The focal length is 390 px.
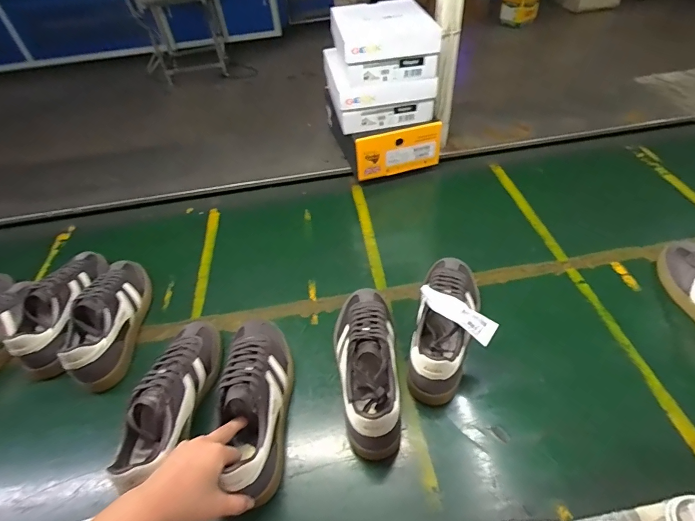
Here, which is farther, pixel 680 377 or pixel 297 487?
pixel 680 377

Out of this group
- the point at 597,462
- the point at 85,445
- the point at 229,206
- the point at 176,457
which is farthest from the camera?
the point at 229,206

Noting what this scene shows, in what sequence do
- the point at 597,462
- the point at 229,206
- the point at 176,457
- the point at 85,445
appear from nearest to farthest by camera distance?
the point at 176,457 → the point at 597,462 → the point at 85,445 → the point at 229,206

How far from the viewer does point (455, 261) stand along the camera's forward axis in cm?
70.0

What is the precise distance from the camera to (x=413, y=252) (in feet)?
3.700

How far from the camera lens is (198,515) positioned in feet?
1.331

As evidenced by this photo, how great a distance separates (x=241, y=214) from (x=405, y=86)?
45.7 cm

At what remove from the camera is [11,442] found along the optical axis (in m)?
0.602

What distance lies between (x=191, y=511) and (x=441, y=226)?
0.893 meters

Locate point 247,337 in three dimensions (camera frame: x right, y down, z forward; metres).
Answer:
(-0.154, 0.119, 0.609)

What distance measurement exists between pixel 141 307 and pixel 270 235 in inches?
12.04

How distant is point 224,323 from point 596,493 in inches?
23.52

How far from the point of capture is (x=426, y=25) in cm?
78.6

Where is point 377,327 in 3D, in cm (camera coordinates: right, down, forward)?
(4.4, 9.8, 57.5)

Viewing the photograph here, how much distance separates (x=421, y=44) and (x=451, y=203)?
43.1cm

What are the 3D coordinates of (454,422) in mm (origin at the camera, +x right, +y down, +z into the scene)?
(152, 229, 557)

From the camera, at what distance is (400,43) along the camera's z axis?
2.462 feet

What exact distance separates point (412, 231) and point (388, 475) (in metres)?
0.688

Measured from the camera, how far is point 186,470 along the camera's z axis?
415mm

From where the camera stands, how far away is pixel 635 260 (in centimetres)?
71.7

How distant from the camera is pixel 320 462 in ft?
1.739

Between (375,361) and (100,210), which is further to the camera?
(100,210)

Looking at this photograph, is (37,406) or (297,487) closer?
(297,487)
